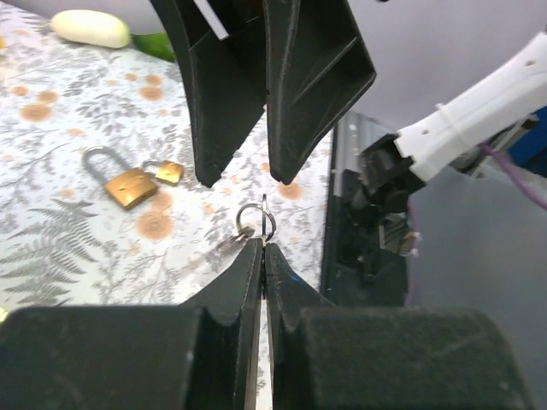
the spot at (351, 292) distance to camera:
467 millimetres
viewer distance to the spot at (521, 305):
544 millimetres
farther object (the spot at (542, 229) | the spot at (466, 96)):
The spot at (542, 229)
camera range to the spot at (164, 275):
406 millimetres
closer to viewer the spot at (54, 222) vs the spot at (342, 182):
The spot at (54, 222)
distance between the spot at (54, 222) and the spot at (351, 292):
396 millimetres
